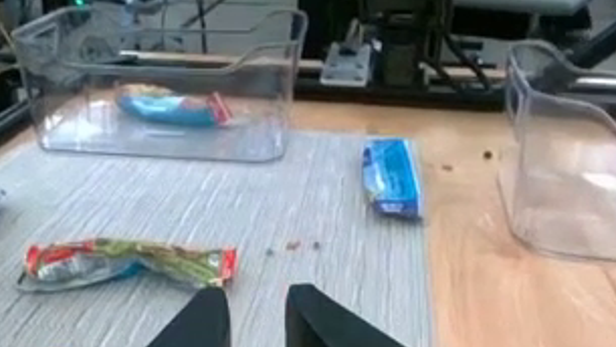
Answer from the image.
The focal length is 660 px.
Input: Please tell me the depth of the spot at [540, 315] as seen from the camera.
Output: The distance between the lens and the spot at [540, 315] is 394 mm.
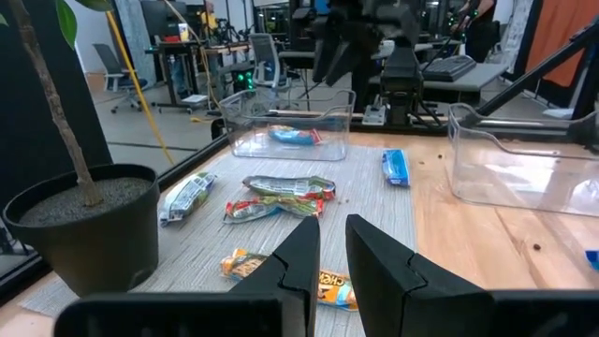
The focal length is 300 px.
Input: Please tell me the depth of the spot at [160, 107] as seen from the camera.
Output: The distance between the lens and the spot at [160, 107] is 4355 mm.
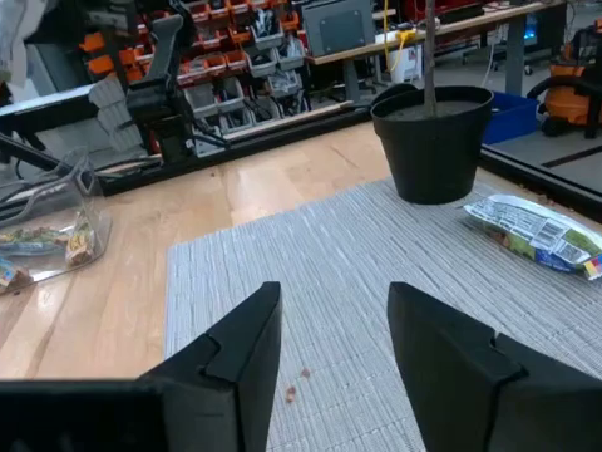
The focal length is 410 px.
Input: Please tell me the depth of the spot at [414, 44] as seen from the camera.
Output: The distance between the lens and the spot at [414, 44] is 2377 mm.
